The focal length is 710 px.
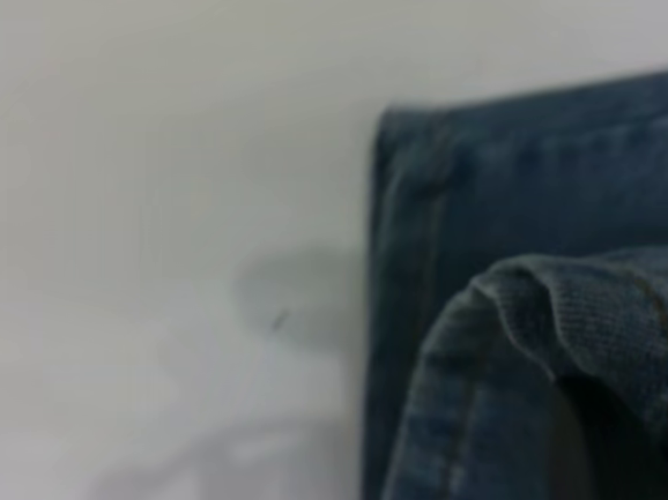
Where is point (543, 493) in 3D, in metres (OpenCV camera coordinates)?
(0.052, 0.060, 0.174)

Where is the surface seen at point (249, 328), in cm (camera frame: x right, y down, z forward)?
(-2.5, 2.3, 21.0)

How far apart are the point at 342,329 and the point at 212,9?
0.116 meters

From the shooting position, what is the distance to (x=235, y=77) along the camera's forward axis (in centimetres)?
23.1

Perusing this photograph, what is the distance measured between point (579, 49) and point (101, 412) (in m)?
0.181

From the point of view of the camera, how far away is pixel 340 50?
9.04 inches

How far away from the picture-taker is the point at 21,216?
22.7 centimetres

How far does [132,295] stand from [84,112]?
63 millimetres

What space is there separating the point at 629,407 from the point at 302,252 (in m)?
0.118

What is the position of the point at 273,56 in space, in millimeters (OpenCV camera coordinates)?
(-20, -63, 232)

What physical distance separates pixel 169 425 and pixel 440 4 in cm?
15.6

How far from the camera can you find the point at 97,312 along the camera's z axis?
0.216 metres

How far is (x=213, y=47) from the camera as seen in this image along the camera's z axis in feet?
0.769

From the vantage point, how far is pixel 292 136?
0.733 ft

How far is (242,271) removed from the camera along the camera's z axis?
215 mm

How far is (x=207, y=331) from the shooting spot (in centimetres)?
21.1

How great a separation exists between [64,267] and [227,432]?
0.239ft

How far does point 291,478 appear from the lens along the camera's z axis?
7.74 inches
